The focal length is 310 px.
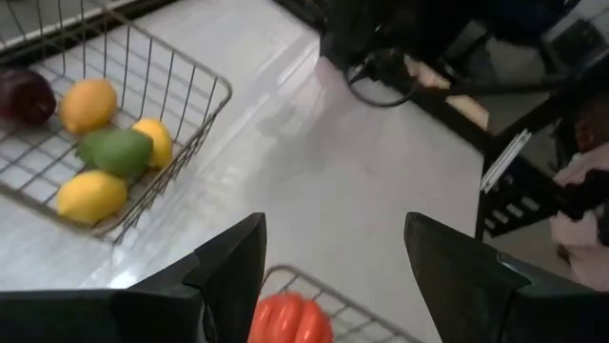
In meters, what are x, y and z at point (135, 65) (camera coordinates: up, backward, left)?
(0.169, -0.474, 0.267)

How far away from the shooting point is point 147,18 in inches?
20.75

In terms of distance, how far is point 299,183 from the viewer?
489mm

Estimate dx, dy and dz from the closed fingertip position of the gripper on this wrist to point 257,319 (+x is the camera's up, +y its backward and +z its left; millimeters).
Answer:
(-111, -167, 55)

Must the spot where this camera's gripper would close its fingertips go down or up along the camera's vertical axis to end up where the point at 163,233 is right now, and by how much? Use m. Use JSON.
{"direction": "down", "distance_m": 0.053}

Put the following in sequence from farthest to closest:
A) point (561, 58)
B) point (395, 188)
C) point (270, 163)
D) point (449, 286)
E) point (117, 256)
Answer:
point (561, 58)
point (395, 188)
point (270, 163)
point (117, 256)
point (449, 286)

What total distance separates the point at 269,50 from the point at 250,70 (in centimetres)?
8.0

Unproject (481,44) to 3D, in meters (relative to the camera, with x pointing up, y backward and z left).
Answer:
(1.104, -2.590, -1.470)

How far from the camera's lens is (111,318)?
0.035 metres

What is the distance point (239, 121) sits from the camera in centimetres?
50.1

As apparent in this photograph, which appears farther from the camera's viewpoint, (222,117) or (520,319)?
(222,117)

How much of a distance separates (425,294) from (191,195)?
0.373 metres

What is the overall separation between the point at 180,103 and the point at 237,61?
0.151m

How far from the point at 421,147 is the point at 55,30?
25.83 inches

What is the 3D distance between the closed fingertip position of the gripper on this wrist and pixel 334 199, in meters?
0.393

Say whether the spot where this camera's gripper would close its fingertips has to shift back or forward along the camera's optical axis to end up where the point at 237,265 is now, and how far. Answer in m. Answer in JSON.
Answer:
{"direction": "back", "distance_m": 0.035}

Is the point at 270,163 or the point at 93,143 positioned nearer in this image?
the point at 93,143

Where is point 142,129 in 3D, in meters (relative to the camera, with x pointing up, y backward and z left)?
(0.057, -0.383, 0.206)

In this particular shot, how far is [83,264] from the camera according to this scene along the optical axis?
329 mm

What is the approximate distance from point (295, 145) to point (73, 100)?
305 mm

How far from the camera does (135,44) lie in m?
0.492

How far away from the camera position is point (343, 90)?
652mm

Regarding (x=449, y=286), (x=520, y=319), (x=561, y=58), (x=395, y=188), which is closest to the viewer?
(x=520, y=319)

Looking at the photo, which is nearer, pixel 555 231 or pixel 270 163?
pixel 270 163

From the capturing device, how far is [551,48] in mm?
3729

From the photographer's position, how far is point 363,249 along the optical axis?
0.477 metres

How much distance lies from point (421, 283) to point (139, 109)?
46.1 centimetres
